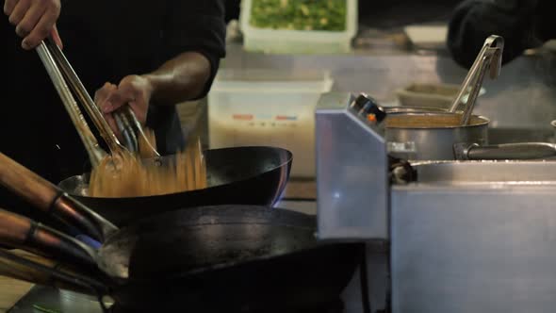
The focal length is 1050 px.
Q: Compare the metal pot at [432, 134] with pixel [362, 231]: which one is closer to the camera?
A: Pixel [362, 231]
Q: Compare the metal ladle at [478, 74] with pixel [127, 255]: which one is closer to the camera?
A: Pixel [127, 255]
Q: What's the range from the camera to the black wok at [222, 186]?
A: About 1.69 m
Q: What is the true 3D distance from the metal pot at [432, 134] to the metal ladle at [478, 74]?
A: About 0.17 m
Q: Is pixel [285, 243] out past 0.63 m from the camera?
A: Yes
